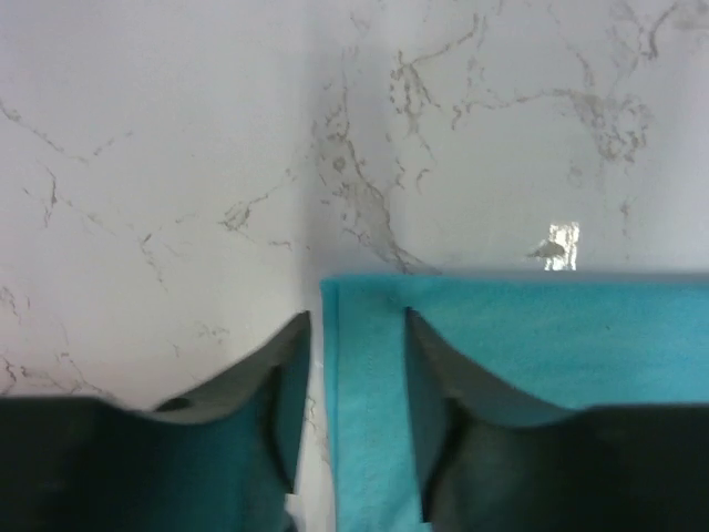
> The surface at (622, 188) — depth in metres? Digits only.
0.141
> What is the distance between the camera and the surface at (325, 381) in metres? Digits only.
0.176
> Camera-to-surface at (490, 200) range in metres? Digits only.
0.146
